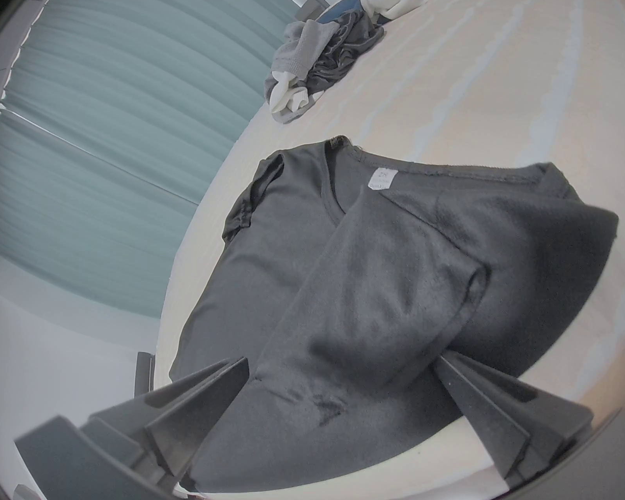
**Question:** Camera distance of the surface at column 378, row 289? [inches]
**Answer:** The camera is 3.9 in from the surface at column 378, row 289.

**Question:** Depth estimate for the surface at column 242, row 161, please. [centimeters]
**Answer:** I'd estimate 61.7 cm.

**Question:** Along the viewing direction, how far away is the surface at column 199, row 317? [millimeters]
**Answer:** The surface at column 199, row 317 sits about 339 mm away.

